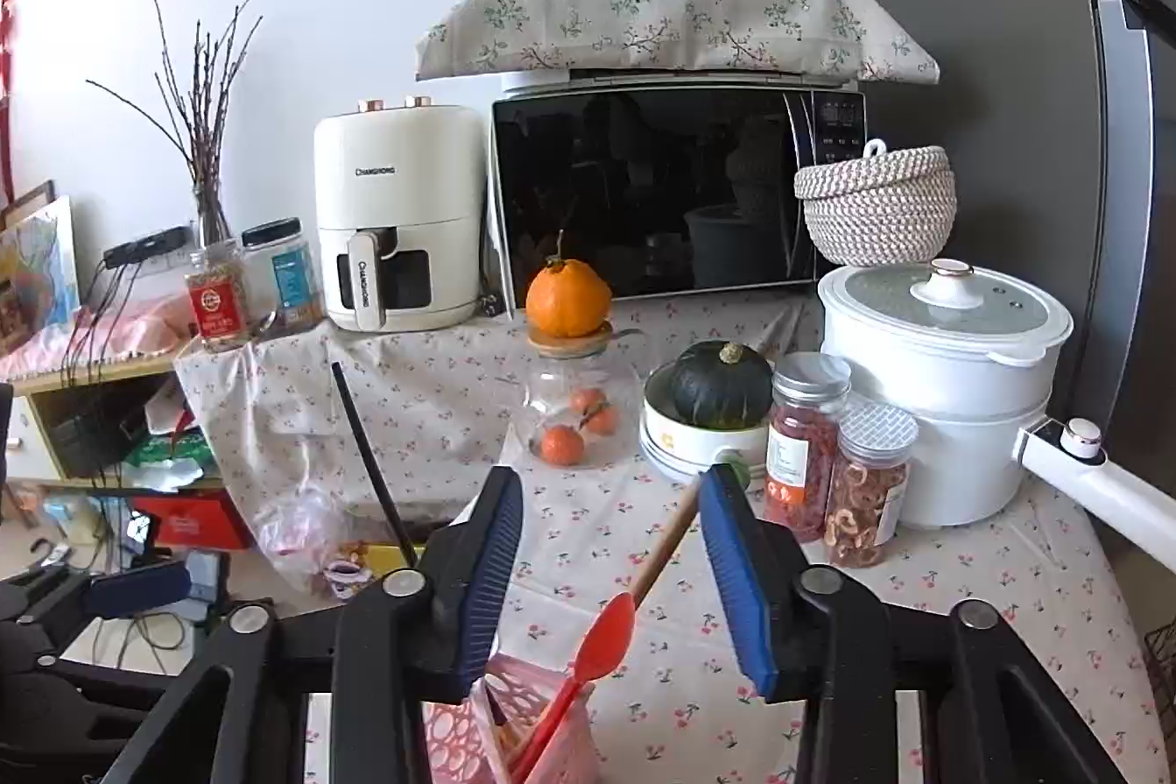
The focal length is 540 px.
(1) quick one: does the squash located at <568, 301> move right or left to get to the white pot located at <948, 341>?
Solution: right
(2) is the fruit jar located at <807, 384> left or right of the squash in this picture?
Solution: right
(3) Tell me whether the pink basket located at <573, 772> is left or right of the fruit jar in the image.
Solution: left
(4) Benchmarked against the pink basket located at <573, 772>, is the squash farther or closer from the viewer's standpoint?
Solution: farther
